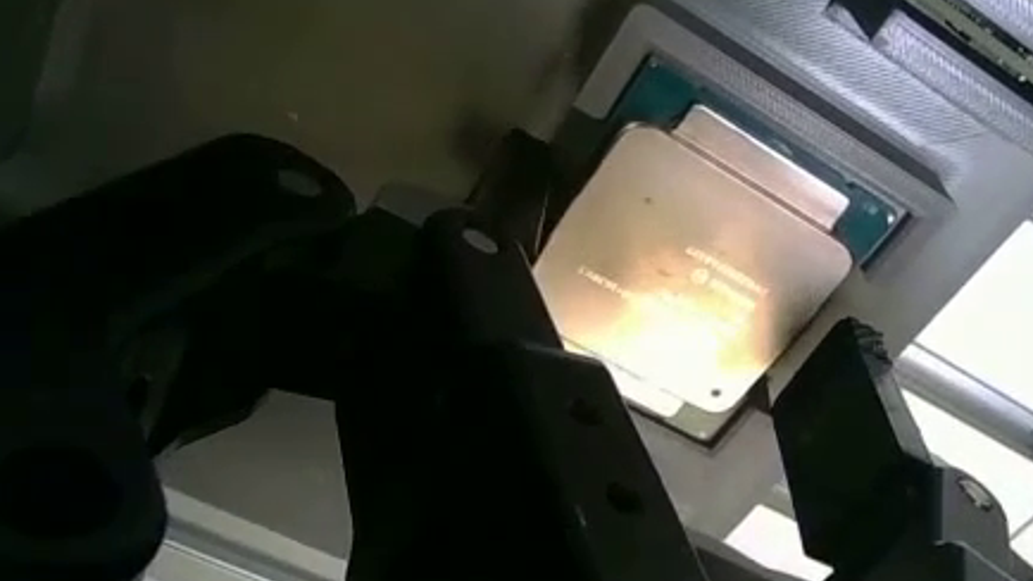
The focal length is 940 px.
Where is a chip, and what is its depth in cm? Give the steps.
Position in the image: (696, 267)
Edges: (570, 205), (779, 353)
Span in the image = sqrt((779 - 570)^2 + (353 - 205)^2) = 256 px
Real span: about 4.2 cm
Depth = focal length * real span / span in the image = 940 * 4.2 / 256 = 15.4 cm
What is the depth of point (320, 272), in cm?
10.4
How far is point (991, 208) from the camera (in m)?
0.153
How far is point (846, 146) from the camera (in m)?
0.137
